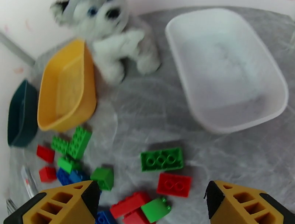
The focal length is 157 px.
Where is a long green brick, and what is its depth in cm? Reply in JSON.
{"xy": [161, 159], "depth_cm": 23.2}
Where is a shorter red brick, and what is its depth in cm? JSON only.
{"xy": [174, 183], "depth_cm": 20.9}
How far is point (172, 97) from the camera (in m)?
0.279
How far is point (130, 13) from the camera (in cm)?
23.8
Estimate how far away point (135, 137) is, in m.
0.274
